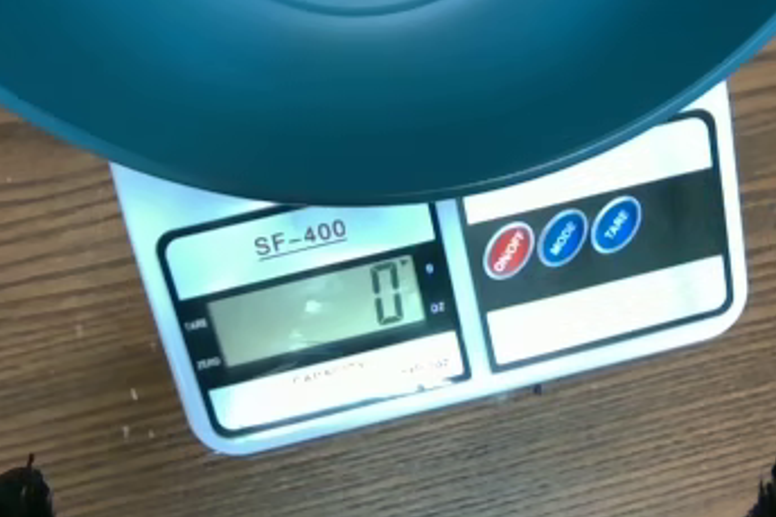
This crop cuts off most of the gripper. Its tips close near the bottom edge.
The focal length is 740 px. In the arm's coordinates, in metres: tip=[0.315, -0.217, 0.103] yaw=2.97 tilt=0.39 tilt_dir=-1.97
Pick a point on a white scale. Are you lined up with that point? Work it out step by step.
White scale: pixel (353, 317)
Where the gripper would land: (380, 358)
Gap right in the picture ≈ -0.007 m
Gap up in the picture ≈ 0.011 m
Picture right, in the arm's axes = (cos(yaw), sin(yaw)) = (cos(2.97), sin(2.97)) = (-0.985, 0.171)
Picture up, in the arm's axes = (-sin(yaw), cos(yaw)) = (-0.171, -0.985)
Move = gap right · picture right + gap up · picture up = -0.007 · (-0.985, 0.171) + 0.011 · (-0.171, -0.985) = (0.005, -0.012) m
Goal = tip + move = (0.315, -0.217) + (0.005, -0.012) = (0.320, -0.229) m
Length of the move = √(0.005² + (-0.012)²) = 0.013 m
Lined up (within 0.02 m)? 0.013 < 0.02, so yes
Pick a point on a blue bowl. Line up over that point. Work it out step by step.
Blue bowl: pixel (332, 25)
Where the gripper would land: (380, 358)
Gap right in the picture ≈ -0.012 m
Gap up in the picture ≈ 0.081 m
Picture right, in the arm's axes = (cos(yaw), sin(yaw)) = (cos(2.97), sin(2.97)) = (-0.985, 0.171)
Picture up, in the arm's axes = (-sin(yaw), cos(yaw)) = (-0.171, -0.985)
Move = gap right · picture right + gap up · picture up = -0.012 · (-0.985, 0.171) + 0.081 · (-0.171, -0.985) = (-0.002, -0.082) m
Goal = tip + move = (0.315, -0.217) + (-0.002, -0.082) = (0.313, -0.299) m
Length of the move = √((-0.002)² + (-0.082)²) = 0.082 m
Lined up before the move (within 0.02 m)? 0.082 ≥ 0.02, so no
